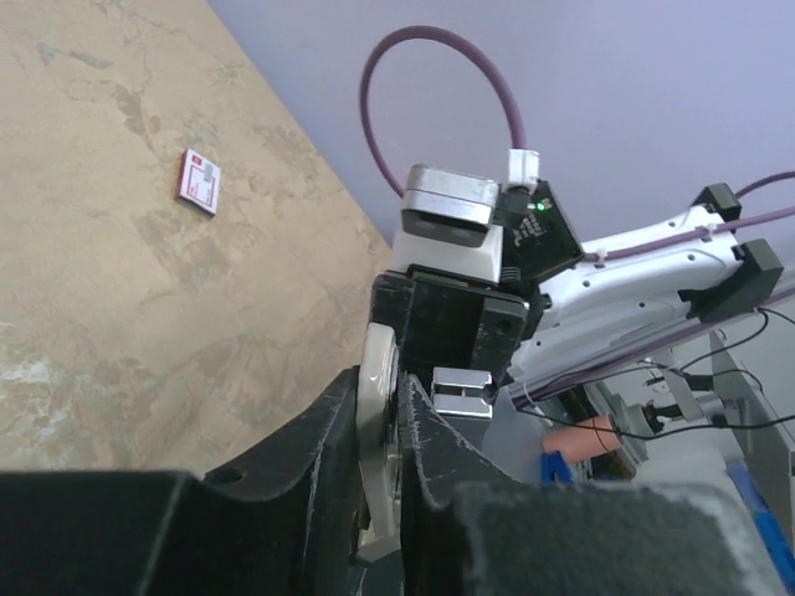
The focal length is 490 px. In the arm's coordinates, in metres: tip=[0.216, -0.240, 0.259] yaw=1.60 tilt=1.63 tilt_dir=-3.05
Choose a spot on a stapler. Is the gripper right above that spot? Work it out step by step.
Stapler: pixel (377, 416)
Going straight down, the gripper lands at: (40, 568)
Offset right in the image: about -0.010 m, ignoring height (the point only appears right of the landing spot because of the viewpoint)
Offset up in the image: about -0.021 m, ignoring height (the point only appears above the landing spot because of the viewpoint)
Image right, in the arm's axes = (cos(yaw), sin(yaw)) = (cos(1.60), sin(1.60)) = (-0.029, 1.000)
Image up, in the arm's axes = (-sin(yaw), cos(yaw)) = (-1.000, -0.029)
Move = offset right * image right + offset up * image up = -0.010 * (-0.029, 1.000) + (-0.021) * (-1.000, -0.029) = (0.021, -0.009) m
New position = tip + move = (0.216, -0.240) + (0.021, -0.009) = (0.237, -0.249) m
Length of the move = sqrt(0.021^2 + (-0.009)^2) = 0.023 m
Lined up (within 0.02 m)? 0.023 >= 0.02, so no
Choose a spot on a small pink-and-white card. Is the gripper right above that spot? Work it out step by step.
Small pink-and-white card: pixel (199, 181)
Going straight down, the gripper lands at: (40, 568)
Offset right in the image: about -0.034 m, ignoring height (the point only appears right of the landing spot because of the viewpoint)
Offset up in the image: about 0.344 m
Image right, in the arm's axes = (cos(yaw), sin(yaw)) = (cos(1.60), sin(1.60)) = (-0.029, 1.000)
Image up, in the arm's axes = (-sin(yaw), cos(yaw)) = (-1.000, -0.029)
Move = offset right * image right + offset up * image up = -0.034 * (-0.029, 1.000) + 0.344 * (-1.000, -0.029) = (-0.343, -0.044) m
New position = tip + move = (0.216, -0.240) + (-0.343, -0.044) = (-0.127, -0.284) m
Length of the move = sqrt((-0.343)^2 + (-0.044)^2) = 0.346 m
Lined up (within 0.02 m)? 0.346 >= 0.02, so no
